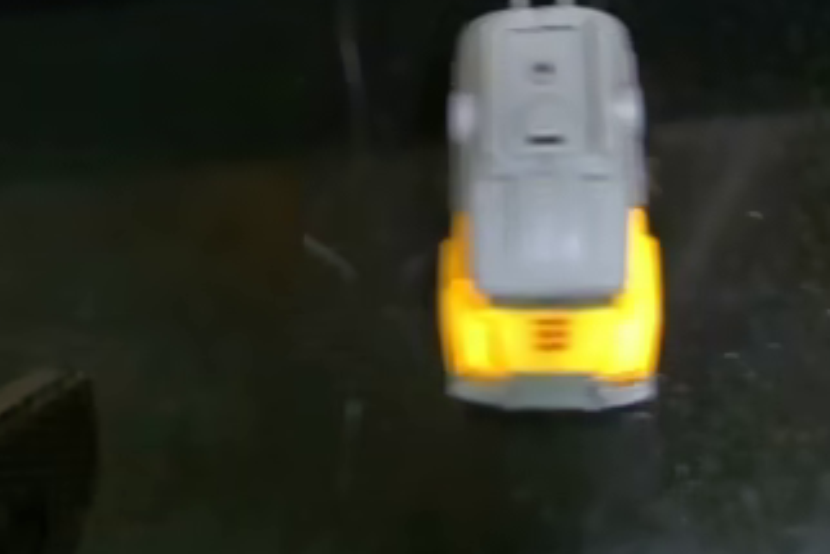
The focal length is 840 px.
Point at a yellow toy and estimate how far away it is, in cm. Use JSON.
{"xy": [552, 282], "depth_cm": 19.8}
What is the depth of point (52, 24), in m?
0.324
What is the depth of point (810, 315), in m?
0.253
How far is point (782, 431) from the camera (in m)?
0.241
